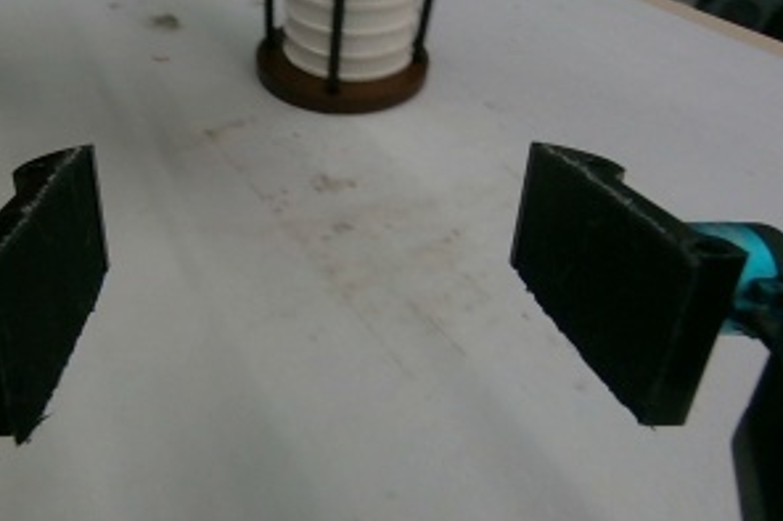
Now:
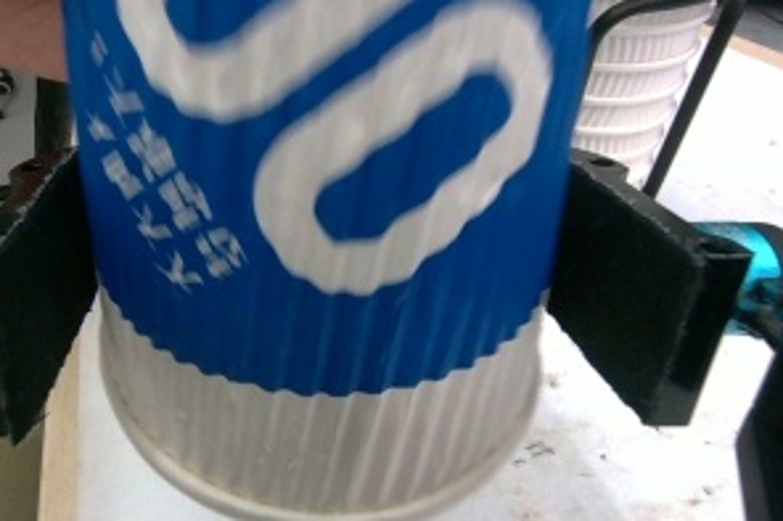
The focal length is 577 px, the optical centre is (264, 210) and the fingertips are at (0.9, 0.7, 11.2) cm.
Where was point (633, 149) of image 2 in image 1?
out of view
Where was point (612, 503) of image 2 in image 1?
[391, 247]
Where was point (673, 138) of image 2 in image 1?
out of view
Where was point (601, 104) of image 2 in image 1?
out of view
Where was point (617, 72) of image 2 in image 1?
out of view
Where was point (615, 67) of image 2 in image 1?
out of view
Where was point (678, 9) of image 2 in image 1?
out of view
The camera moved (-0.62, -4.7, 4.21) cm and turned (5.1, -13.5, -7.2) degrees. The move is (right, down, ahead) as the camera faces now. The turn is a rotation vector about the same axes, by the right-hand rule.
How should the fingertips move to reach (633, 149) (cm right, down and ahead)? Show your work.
Match in image 1: out of view, so can't triangulate
Estimated depth ≈ 24.8 cm
Right of the camera ≈ 16.0 cm
Down from the camera ≈ -2.7 cm
Offset = (right, down, depth) − fingertips = (16.0, -2.7, 24.8) − (0.9, 0.7, 11.2) = (15.1, -3.4, 13.6) cm
Would the fingertips close on that exact spot? no
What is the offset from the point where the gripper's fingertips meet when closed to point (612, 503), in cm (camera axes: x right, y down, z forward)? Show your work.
Match in image 1: (391, 247)
Lens distortion: small
Corrected for the turn = (391, 247) rotated by (-5.1, 13.5, 7.2) degrees = (537, 331)
Disparity in y = 331 − 503 = -172 px
Pixels from centre = 331 − 210 = 121 px
Depth = (focal length × move down − pixels from centre × move ahead) / disparity = (577 × (-4.7) − 121 × 4.21) / (-172) = (-2711.9 − 509.41) / (-172) = -3221.31 / (-172) = 18.7 cm
Right of the camera ≈ 11.4 cm
Down from the camera ≈ 9.6 cm
Offset = (right, down, depth) − fingertips = (11.4, 9.6, 18.7) − (0.9, 0.7, 11.2) = (10.5, 8.9, 7.5) cm
Would the fingertips close on that exact spot? no
